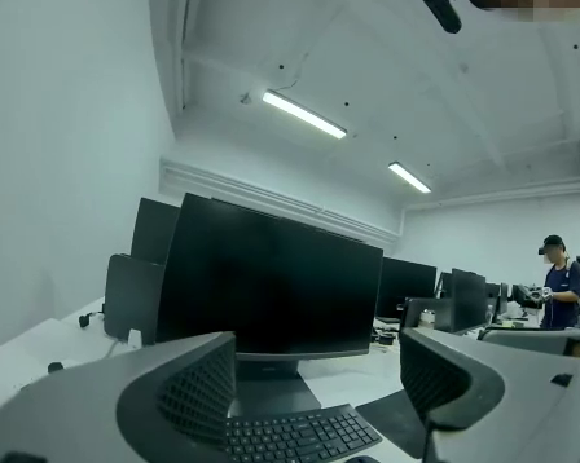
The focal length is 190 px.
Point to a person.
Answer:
(558, 286)

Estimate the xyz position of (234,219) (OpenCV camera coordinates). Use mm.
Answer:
(-115, -26, 413)

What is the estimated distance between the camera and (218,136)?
10.555ft

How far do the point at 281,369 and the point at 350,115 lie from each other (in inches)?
129.72

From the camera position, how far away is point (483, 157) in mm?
2343

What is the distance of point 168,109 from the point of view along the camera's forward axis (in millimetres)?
2448

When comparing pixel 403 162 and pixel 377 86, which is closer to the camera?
pixel 377 86

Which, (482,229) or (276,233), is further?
(482,229)

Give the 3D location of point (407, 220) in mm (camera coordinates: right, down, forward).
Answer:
(2966, -300, 4406)

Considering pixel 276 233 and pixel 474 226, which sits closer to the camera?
pixel 276 233

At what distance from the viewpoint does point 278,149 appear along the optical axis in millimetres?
3568

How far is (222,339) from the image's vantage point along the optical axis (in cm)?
7.9

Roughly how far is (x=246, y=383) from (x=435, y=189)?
5079 millimetres

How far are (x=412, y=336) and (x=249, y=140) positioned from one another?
381.4 centimetres

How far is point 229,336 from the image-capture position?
0.277ft

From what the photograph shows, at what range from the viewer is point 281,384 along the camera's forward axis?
1.464 ft

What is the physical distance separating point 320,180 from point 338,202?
58.7cm

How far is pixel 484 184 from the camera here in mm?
2730
